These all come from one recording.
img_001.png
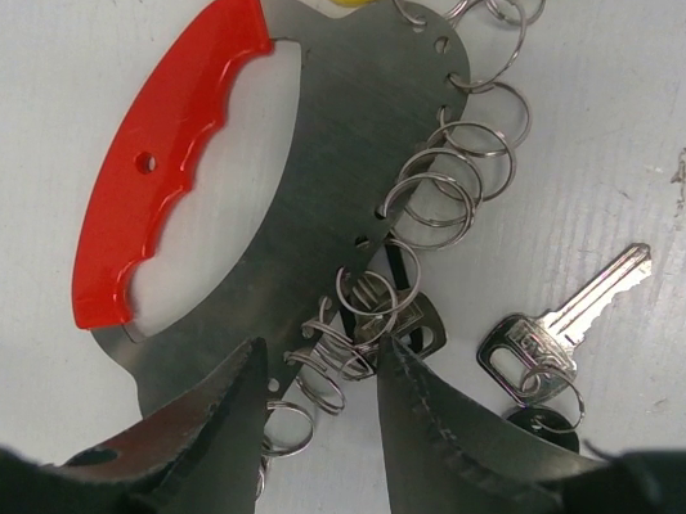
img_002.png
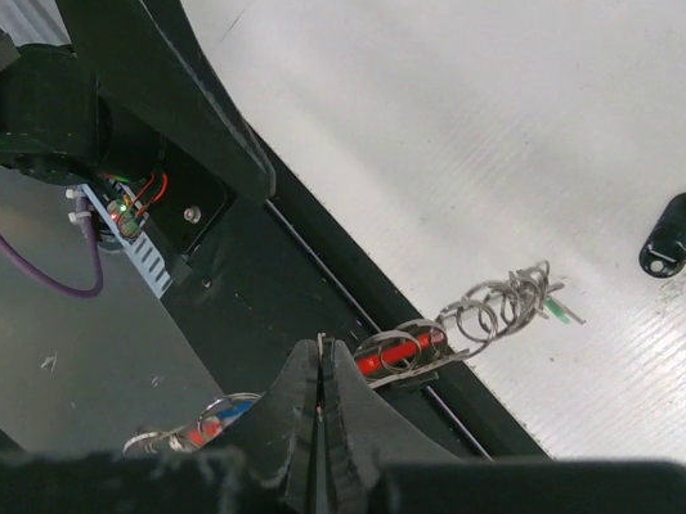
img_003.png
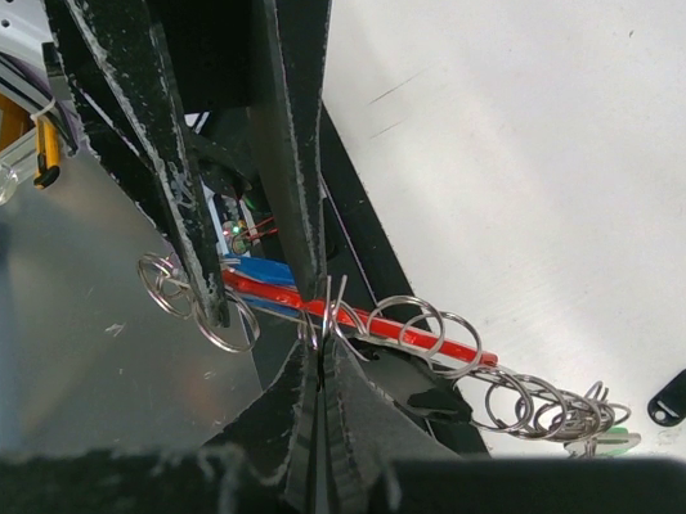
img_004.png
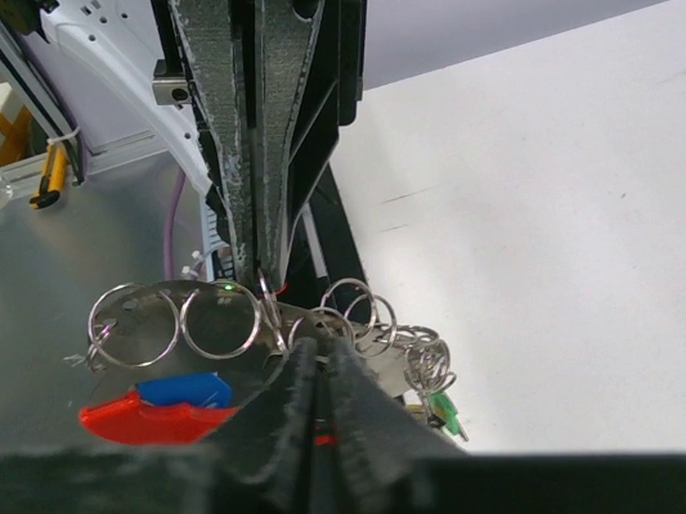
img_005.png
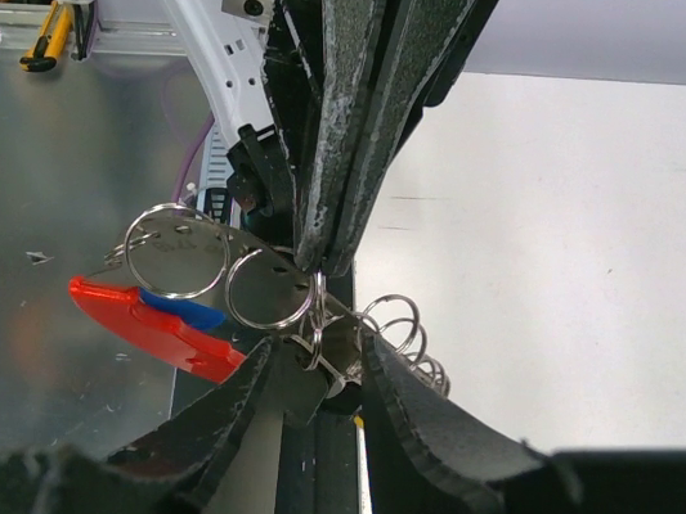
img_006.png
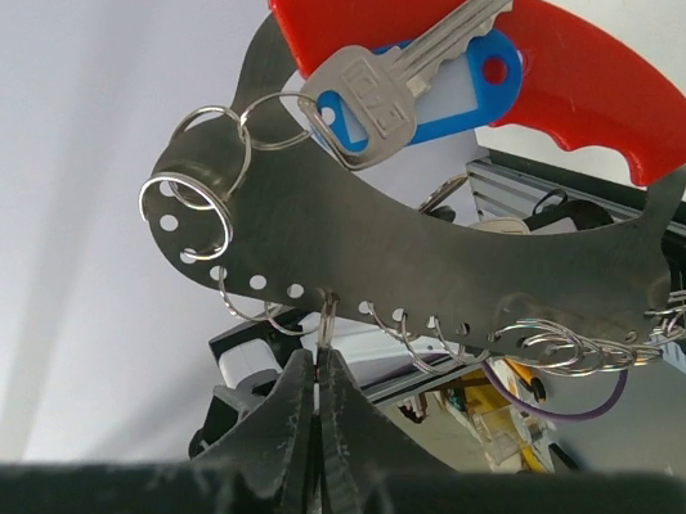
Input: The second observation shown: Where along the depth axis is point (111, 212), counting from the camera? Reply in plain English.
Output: It's roughly 490 millimetres from the lens.
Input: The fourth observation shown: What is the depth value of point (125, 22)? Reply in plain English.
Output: About 458 millimetres.
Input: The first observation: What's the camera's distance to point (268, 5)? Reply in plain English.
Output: 160 millimetres from the camera.
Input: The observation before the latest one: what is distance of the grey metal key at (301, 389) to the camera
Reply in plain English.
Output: 156 millimetres, roughly.
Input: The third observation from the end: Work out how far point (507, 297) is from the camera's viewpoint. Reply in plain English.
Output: Point (507, 297) sits about 516 millimetres away.
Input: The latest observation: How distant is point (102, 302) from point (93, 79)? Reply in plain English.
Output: Roughly 284 millimetres.
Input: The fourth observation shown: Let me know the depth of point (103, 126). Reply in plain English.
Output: Approximately 759 millimetres.
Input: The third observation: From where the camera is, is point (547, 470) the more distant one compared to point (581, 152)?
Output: no
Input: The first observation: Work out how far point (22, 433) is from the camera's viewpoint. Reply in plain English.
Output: It's 197 millimetres away.
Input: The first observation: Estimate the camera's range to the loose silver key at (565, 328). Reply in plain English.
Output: Estimated at 151 millimetres.
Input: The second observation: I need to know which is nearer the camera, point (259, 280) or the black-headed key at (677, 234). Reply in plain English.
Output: The black-headed key at (677, 234) sits closer.
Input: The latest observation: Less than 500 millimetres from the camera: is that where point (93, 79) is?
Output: no
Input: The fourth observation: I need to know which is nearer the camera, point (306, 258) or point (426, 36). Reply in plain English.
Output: That's point (306, 258).
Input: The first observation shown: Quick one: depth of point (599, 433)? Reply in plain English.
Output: It's 151 millimetres away.
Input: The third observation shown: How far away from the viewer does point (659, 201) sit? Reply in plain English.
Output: Looks like 437 millimetres.
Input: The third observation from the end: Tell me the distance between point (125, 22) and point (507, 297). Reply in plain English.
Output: About 407 millimetres apart.
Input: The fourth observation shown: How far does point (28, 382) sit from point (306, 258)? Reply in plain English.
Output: 315 millimetres or so.
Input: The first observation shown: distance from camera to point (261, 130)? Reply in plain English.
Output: Close to 166 millimetres.
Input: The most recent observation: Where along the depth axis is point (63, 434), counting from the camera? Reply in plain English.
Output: About 778 millimetres from the camera.
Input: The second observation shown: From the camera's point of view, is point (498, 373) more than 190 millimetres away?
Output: yes
